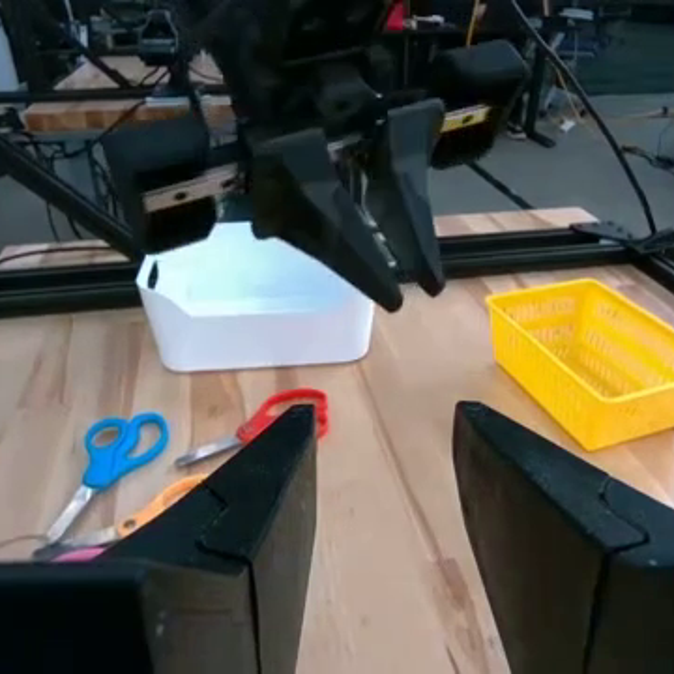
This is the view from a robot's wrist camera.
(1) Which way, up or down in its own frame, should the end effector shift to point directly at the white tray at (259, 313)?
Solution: It's down.
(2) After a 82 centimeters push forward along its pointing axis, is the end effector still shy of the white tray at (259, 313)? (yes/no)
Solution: No
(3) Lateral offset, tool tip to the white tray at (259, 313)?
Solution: That's 7.4 centimeters left.
